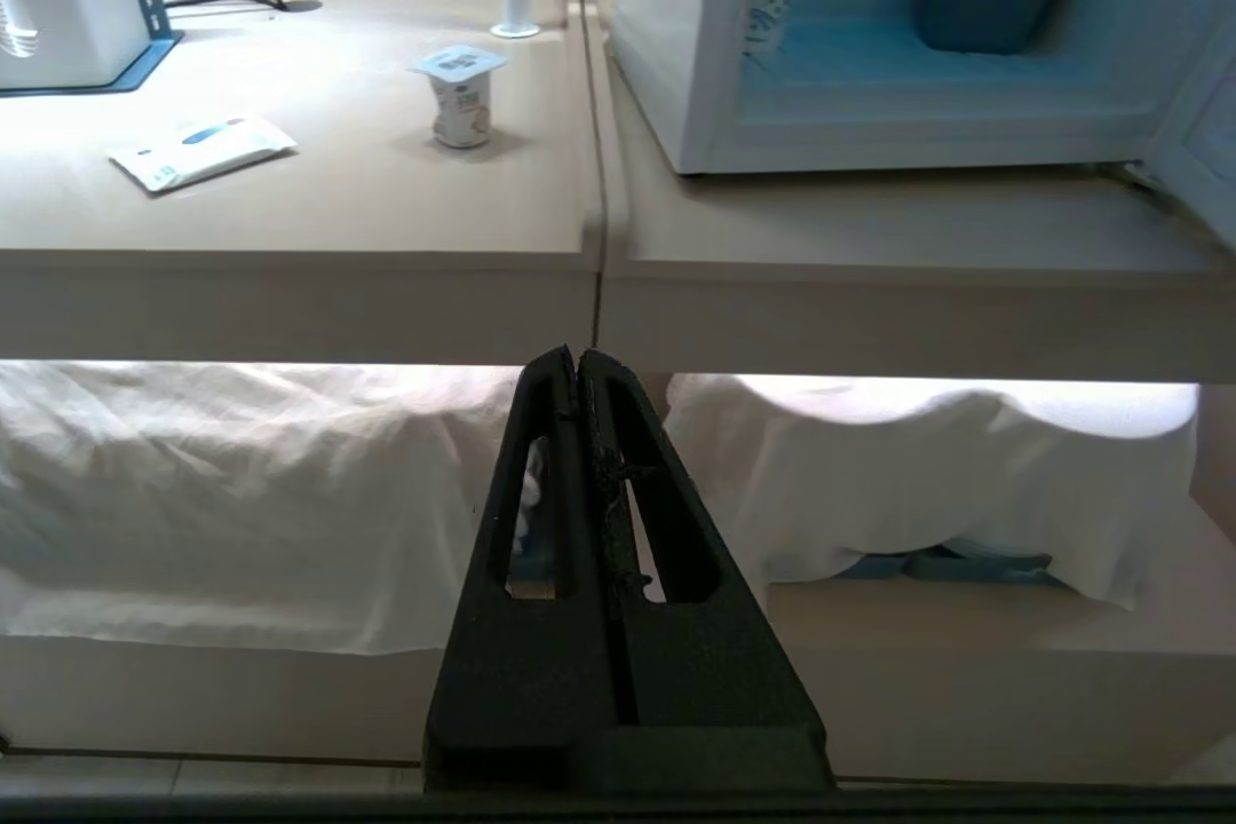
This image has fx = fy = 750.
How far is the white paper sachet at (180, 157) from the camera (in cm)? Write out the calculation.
Actual size: about 12.2 cm
Endpoints: (129, 174), (275, 127)
Size in the image = sqrt((275 - 129)^2 + (174 - 127)^2) = 153 px
Depth = focal length * actual size / size in the image = 750 * 12.2 / 153 = 59.8 cm
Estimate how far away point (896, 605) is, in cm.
85.4
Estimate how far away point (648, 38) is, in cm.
59.6
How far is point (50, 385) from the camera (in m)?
0.856
